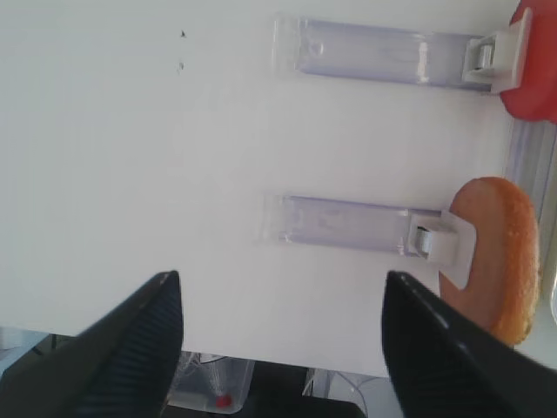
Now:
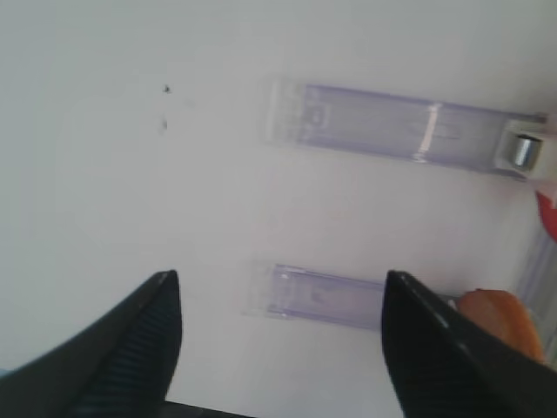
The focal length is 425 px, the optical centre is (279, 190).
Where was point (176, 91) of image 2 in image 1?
[190, 34]
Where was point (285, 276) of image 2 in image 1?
[293, 203]
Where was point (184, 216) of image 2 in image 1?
[199, 151]
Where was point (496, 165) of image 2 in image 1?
[465, 80]
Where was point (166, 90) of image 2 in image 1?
[182, 35]
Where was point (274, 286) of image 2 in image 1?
[283, 214]
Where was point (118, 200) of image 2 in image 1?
[138, 140]
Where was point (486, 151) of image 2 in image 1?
[456, 69]
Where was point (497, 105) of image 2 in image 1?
[460, 30]
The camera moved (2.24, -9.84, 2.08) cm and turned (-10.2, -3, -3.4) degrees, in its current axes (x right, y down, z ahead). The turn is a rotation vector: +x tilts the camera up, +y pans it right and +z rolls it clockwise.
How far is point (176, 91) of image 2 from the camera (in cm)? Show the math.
Same point in image 1: (190, 34)
Lens distortion: small
Corrected for the turn = (190, 34) rotated by (10.2, 3, 3.4) degrees = (219, -62)
Parallax in y = -62 - 91 = -153 px
Pixels from centre = -62 - 190 = -252 px
Depth = (focal length · move down - pixels from centre · move ahead) / parallax = (425 · (-9.84) - (-252) · 2.08) / (-153) = (-4182 - (-524.16)) / (-153) = -3657.84 / (-153) = 23.9 cm
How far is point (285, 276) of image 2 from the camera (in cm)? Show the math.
Same point in image 1: (293, 203)
Lens distortion: small
Corrected for the turn = (293, 203) rotated by (10.2, 3, 3.4) degrees = (317, 128)
Parallax in y = 128 - 276 = -148 px
Pixels from centre = 128 - 190 = -62 px
Depth = (focal length · move down - pixels from centre · move ahead) / parallax = (425 · (-9.84) - (-62) · 2.08) / (-148) = (-4182 - (-128.96)) / (-148) = -4053.04 / (-148) = 27.4 cm
